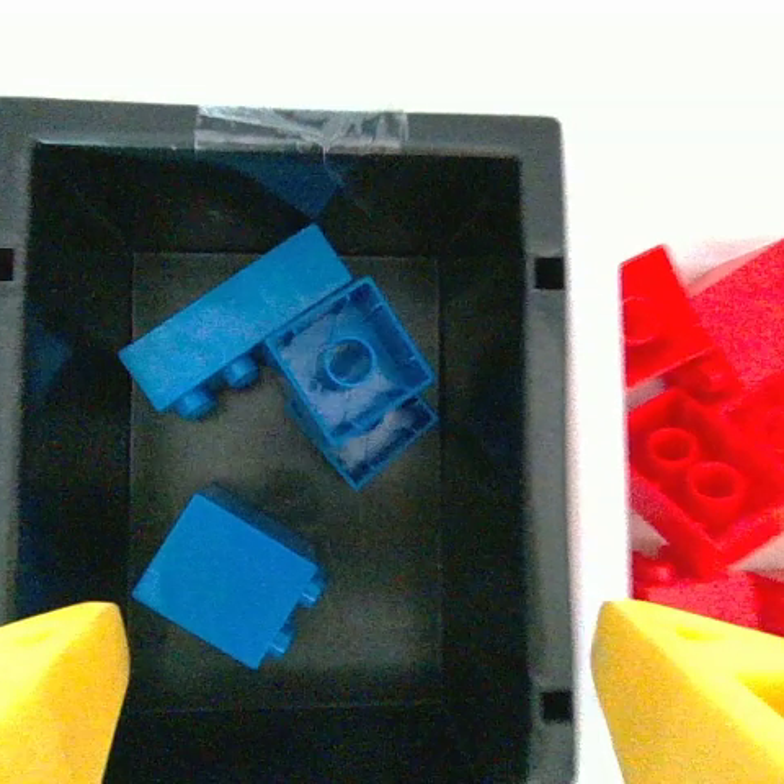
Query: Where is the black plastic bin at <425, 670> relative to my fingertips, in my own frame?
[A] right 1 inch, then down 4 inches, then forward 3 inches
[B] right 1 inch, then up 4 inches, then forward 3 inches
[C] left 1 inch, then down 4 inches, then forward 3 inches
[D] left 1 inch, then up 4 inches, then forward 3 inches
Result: [A] right 1 inch, then down 4 inches, then forward 3 inches
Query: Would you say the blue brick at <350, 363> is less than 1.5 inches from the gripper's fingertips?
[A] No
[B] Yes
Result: [A] No
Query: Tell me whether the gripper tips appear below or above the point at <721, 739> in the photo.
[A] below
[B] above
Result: [B] above
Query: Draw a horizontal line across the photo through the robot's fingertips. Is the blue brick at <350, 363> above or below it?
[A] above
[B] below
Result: [A] above
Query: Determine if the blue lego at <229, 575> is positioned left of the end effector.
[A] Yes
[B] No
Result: [A] Yes
